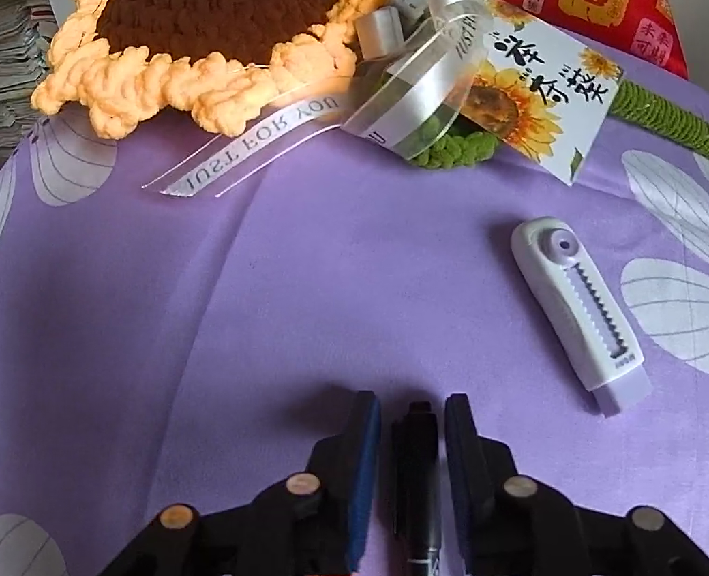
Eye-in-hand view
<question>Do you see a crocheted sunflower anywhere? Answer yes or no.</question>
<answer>Yes</answer>
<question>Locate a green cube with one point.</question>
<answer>Not found</answer>
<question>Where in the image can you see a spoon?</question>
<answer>Can't see any spoon</answer>
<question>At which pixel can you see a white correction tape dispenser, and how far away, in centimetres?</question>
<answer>(580, 309), 12.5 centimeters</answer>
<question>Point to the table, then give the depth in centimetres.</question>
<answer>(144, 299), 14.3 centimeters</answer>
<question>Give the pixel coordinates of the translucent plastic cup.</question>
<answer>No translucent plastic cup in this image</answer>
